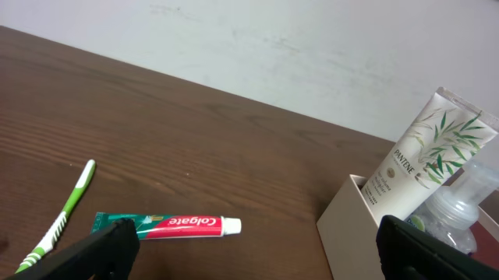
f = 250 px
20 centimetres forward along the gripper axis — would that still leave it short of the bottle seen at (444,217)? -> No.
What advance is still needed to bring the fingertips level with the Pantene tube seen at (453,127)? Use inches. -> 4.7
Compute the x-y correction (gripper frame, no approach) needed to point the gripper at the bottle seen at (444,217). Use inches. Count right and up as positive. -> +7.2, -3.8
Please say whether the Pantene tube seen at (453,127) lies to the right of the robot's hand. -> Yes.
